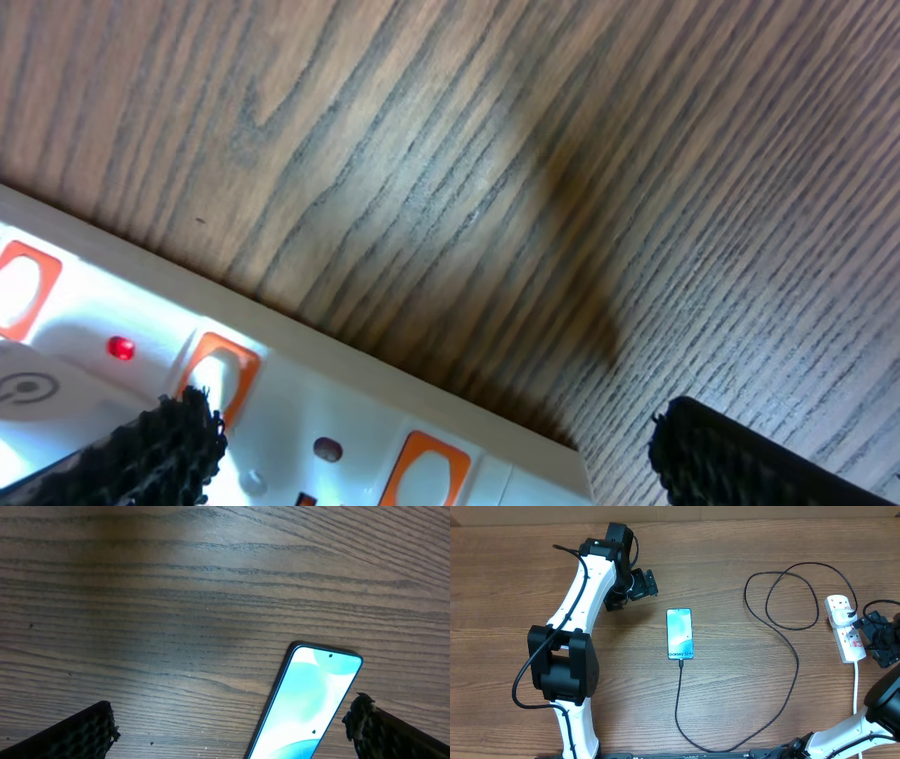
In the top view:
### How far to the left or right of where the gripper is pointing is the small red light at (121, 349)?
Maybe 7.6 cm left.

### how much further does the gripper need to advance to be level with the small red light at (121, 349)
Approximately 1.4 cm.

